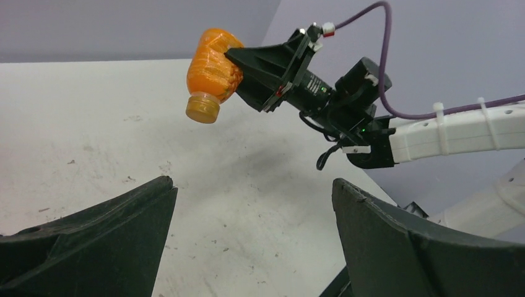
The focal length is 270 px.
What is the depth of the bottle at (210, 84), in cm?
35.4
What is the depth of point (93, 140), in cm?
49.1
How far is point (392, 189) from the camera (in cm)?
80.1
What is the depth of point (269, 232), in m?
0.51
